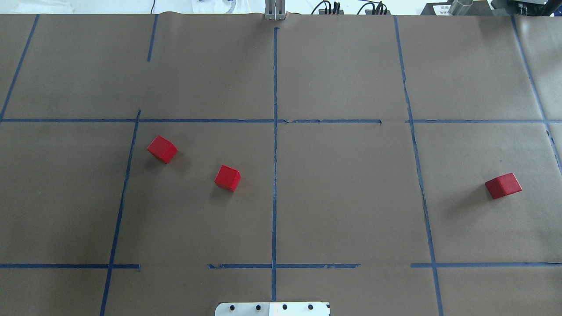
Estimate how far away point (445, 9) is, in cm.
109.2
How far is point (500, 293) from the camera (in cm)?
73.8
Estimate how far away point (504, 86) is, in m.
0.942
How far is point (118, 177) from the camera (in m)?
0.830
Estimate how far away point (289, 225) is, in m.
0.790
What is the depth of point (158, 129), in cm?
88.8
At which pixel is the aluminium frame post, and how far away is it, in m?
(275, 10), 0.994 m
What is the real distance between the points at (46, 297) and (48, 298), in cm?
0.5
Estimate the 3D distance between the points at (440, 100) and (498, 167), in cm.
24.6
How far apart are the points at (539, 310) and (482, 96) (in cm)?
58.3
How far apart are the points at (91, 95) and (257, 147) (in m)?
0.535
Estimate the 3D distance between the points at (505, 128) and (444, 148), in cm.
20.0
